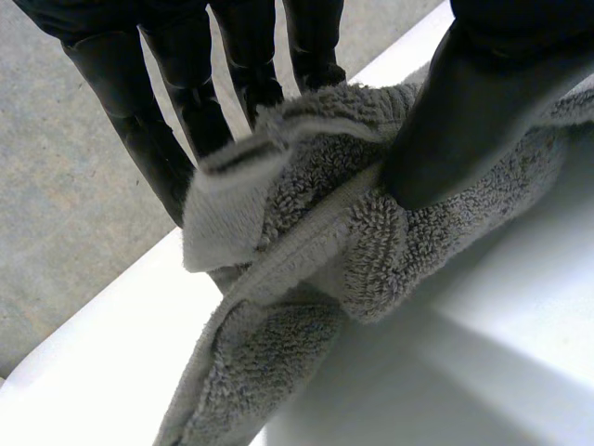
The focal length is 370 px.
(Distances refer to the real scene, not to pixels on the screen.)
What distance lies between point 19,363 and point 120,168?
0.348 m

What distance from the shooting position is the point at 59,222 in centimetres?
57.5

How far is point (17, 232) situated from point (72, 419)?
33.6 cm

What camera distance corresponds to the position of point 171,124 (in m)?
0.618

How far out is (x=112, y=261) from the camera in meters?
0.619

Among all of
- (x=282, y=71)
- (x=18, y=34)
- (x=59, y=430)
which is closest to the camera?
(x=59, y=430)

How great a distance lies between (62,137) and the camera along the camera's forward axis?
55.6 cm

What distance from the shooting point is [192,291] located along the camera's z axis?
0.439m

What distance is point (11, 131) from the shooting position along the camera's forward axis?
527mm

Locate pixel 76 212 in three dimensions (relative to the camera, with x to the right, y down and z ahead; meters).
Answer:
(-0.356, -0.022, 0.583)

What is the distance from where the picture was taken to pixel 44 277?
58.0 cm

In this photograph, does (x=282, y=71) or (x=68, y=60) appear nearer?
(x=68, y=60)

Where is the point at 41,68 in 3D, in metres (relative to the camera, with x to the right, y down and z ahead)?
(-0.376, -0.231, 0.529)

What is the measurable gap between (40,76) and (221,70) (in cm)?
27.2

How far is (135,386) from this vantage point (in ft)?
1.140

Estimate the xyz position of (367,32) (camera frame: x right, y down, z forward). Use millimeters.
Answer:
(142, -398, 746)

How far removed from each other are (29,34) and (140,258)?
366 millimetres

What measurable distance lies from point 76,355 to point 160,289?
13.8cm

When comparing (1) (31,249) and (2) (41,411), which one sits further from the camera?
(1) (31,249)

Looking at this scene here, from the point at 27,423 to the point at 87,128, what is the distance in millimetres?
408

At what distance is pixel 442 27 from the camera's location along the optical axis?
0.685 m

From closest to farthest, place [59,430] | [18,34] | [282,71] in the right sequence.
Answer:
[59,430] → [18,34] → [282,71]
